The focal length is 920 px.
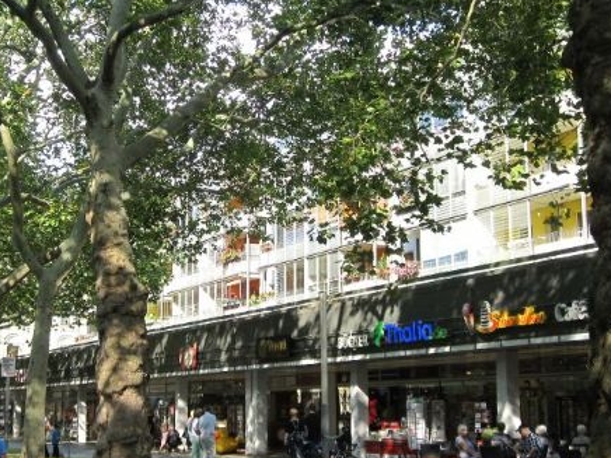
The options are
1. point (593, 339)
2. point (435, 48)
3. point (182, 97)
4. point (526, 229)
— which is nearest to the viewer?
point (593, 339)

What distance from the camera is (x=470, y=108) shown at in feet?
48.0

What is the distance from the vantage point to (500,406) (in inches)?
961

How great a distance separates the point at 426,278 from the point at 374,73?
12456 millimetres

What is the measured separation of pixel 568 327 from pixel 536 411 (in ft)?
18.0

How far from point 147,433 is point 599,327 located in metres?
7.95

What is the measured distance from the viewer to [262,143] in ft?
70.6

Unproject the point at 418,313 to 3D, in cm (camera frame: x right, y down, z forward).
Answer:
(301, 225, 2508)

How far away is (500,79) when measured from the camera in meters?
13.7

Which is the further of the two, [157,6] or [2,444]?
[157,6]

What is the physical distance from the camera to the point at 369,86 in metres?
13.7

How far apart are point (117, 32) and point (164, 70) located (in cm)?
833

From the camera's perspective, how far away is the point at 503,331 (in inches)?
869

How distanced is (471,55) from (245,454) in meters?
23.6

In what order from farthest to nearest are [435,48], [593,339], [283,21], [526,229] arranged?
[526,229] > [283,21] > [435,48] > [593,339]

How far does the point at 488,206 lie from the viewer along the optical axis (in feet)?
90.1

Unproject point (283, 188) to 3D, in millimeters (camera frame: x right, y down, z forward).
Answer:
(-559, -1031, 23454)

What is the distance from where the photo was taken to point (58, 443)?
96.3ft

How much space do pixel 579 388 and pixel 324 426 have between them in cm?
811

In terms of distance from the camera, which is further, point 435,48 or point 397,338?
point 397,338

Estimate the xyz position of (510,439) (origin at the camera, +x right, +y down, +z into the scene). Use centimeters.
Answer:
(446, 458, 2053)

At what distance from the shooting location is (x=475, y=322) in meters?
22.9

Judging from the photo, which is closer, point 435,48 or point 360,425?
point 435,48
